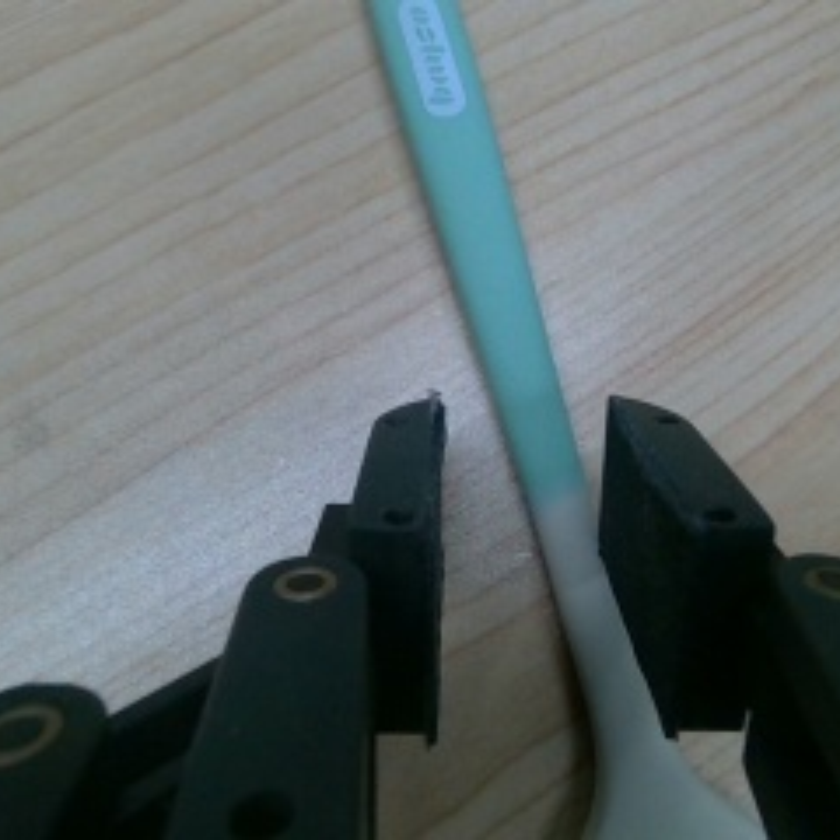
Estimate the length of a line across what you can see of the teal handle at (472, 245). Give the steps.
Physical size ≈ 1.2 cm
Endpoints: (445, 254), (518, 232)
Size in pixels = √((518 - 445)² + (254 - 232)²) = 76 px
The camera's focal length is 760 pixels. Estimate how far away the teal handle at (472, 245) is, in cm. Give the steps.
Depth = focal length × physical size / size in pixels = 760 × 1.2 / 76 = 12.0 cm
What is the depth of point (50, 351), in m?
0.123
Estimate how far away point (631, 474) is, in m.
0.086
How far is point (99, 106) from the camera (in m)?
0.133
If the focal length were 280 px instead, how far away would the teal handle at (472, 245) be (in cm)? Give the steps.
Depth = focal length × physical size / size in pixels = 280 × 1.2 / 76 = 4.4 cm
